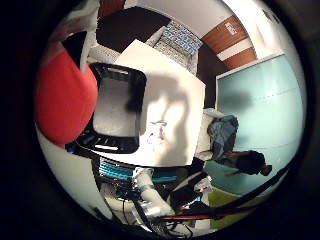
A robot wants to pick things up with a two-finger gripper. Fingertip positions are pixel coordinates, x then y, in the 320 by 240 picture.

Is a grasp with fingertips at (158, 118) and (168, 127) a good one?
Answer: No

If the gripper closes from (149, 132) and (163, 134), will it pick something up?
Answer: Yes

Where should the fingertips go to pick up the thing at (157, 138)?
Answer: [[151, 129], [163, 136]]

